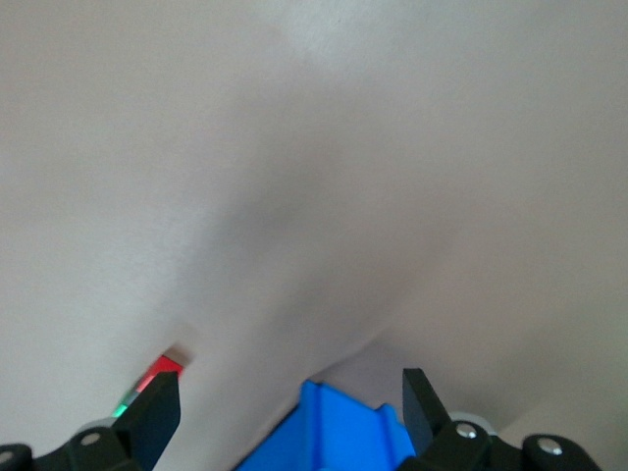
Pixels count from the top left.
Based on this photo, what's the distance between the bin near x=334, y=432 and the red cube near x=164, y=362 (m)? A rough figure will do. Number only. Answer: 0.23
Could you figure out which of the red cube near x=164, y=362 and the point at x=205, y=162 is farther away? Answer: red cube near x=164, y=362
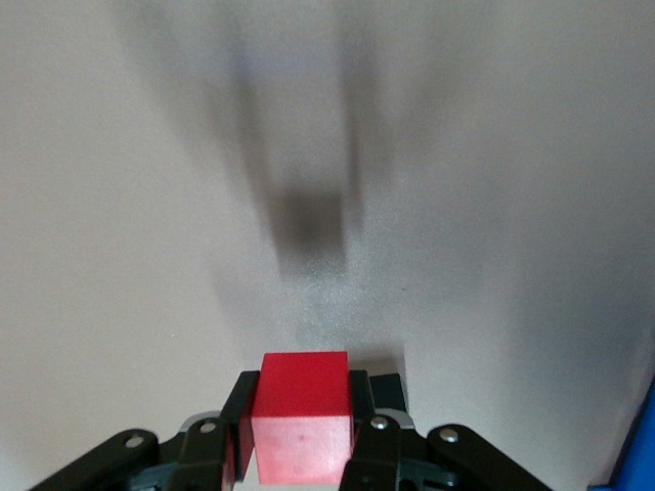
Based on this photo, what's the distance between the point at x=535, y=165 and the red cube near x=302, y=430 (m)? A rough figure will do. Number only. Answer: 0.15
Could you figure out which of the red cube near x=302, y=430 and the point at x=535, y=165 is farther away? Answer: point at x=535, y=165
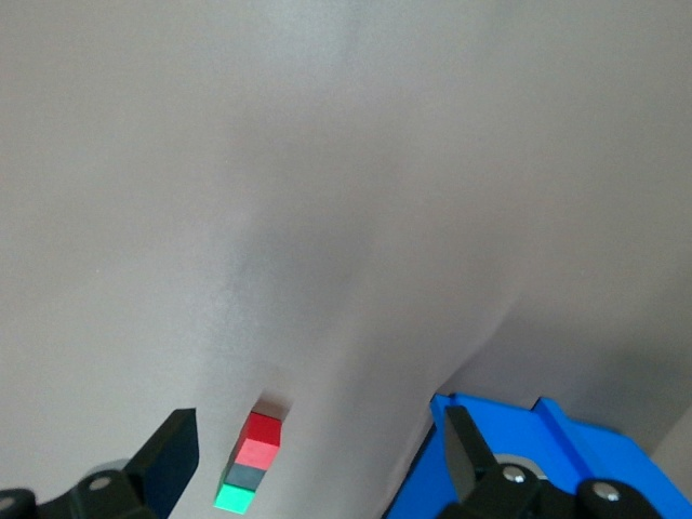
Based on this photo, what's the distance between the green cube near x=235, y=498 and the empty blue bin near x=563, y=427 (m)? A rough figure will do. Number only. Answer: 0.34
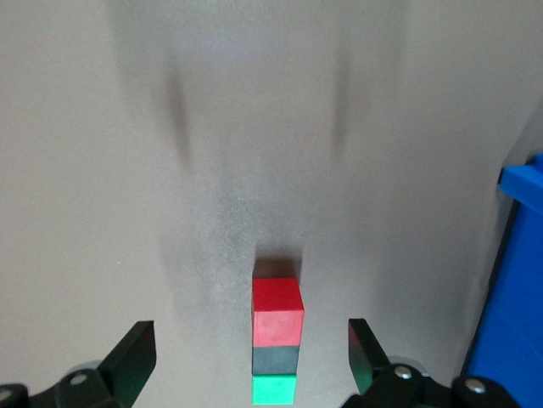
Based on this photo, what's the distance between the blue plastic bin near x=512, y=297 and the small red cube near x=277, y=311 (m)? A rough figure will do. Number only. Answer: 0.18
